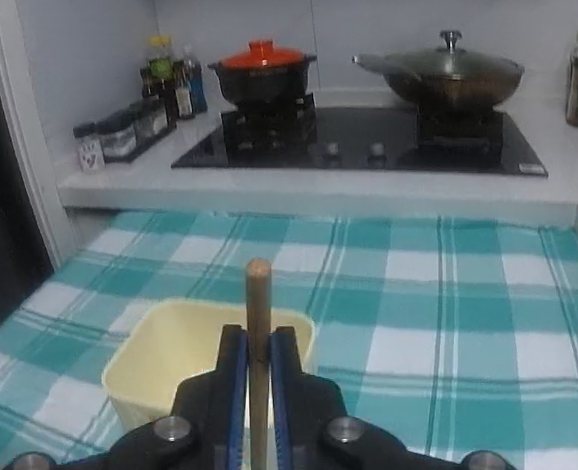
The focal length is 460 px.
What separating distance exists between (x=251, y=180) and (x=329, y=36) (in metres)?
0.587

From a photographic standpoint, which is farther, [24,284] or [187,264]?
[24,284]

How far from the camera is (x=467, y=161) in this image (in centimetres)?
82.1

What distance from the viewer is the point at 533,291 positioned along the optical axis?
1.856 ft

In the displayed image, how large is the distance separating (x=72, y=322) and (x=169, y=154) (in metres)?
0.519

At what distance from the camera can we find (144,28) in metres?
1.180

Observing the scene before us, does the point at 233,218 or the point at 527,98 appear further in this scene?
the point at 527,98

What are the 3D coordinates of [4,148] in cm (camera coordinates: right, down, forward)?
(-59.2, -17.7, 81.1)

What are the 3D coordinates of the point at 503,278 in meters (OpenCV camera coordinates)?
(0.307, 0.063, 0.599)

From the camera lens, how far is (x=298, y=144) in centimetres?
97.0

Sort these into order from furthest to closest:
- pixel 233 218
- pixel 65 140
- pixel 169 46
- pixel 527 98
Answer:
1. pixel 169 46
2. pixel 527 98
3. pixel 65 140
4. pixel 233 218

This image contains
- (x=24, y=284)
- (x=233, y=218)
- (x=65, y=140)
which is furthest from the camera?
(x=24, y=284)

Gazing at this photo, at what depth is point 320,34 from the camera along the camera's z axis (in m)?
1.175

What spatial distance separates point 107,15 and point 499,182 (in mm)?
993

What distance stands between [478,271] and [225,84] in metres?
0.680

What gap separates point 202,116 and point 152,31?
0.308m

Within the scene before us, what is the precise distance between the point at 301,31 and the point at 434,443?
1102mm

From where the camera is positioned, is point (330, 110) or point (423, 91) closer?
point (423, 91)

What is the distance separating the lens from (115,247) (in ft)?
2.529

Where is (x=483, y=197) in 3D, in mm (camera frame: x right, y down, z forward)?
(319, -58, 698)

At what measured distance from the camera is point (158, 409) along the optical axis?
1.026 feet

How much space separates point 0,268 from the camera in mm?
1029

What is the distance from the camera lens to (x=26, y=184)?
0.845 metres
